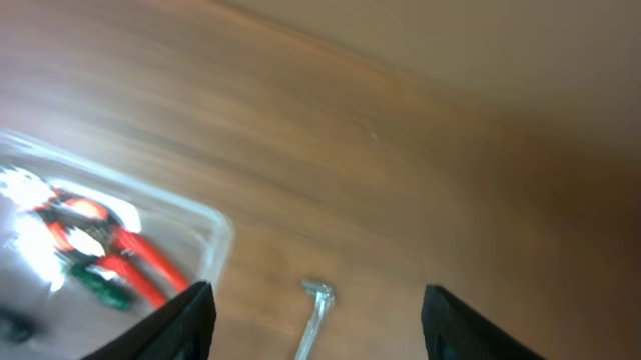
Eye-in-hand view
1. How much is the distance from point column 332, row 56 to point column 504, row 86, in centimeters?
Approximately 24.6 cm.
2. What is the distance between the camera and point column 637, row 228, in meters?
Approximately 0.484 m.
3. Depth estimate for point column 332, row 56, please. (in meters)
Approximately 0.478 m.
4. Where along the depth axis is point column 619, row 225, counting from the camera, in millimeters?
Approximately 480 mm.
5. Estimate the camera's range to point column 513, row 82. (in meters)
Approximately 0.439 m.
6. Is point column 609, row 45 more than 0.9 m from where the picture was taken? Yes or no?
No.
